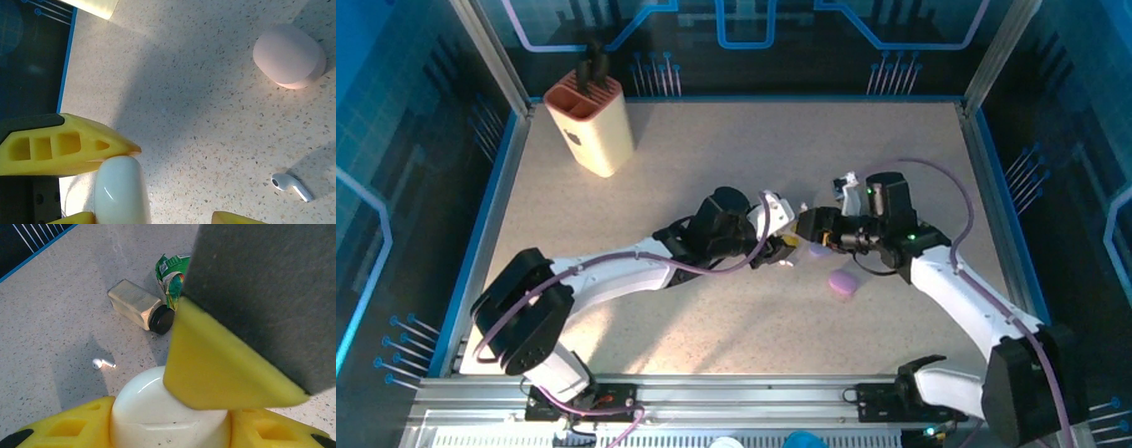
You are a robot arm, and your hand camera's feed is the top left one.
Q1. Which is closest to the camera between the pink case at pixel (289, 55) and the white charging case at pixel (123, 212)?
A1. That's the white charging case.

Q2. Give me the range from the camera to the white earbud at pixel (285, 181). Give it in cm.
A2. 19.6cm, roughly.

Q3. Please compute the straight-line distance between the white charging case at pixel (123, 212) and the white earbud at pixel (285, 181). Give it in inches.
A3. 6.5in or so.

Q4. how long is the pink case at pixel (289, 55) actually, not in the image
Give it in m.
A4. About 0.059m.

